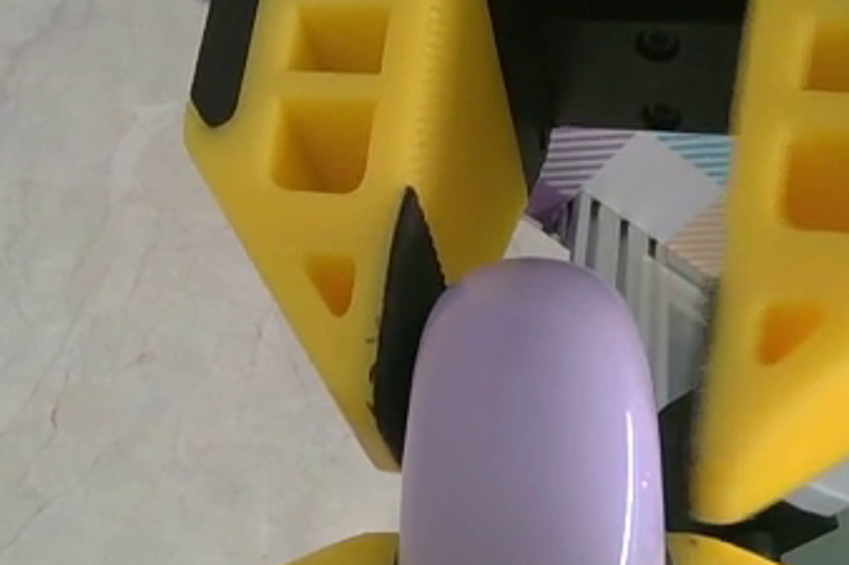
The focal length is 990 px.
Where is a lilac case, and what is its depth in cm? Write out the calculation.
Pixel: (526, 523)
Edge pixels: (400, 541), (666, 541)
Size in pixels = 666 − 400 = 266 px
Actual size ≈ 1.9 cm
Distance from the camera = focal length × actual size ÷ size in pixels = 990 × 1.9 ÷ 266 = 7.1 cm
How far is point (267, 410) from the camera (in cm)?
47.6
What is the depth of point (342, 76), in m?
0.100
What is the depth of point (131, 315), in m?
0.461
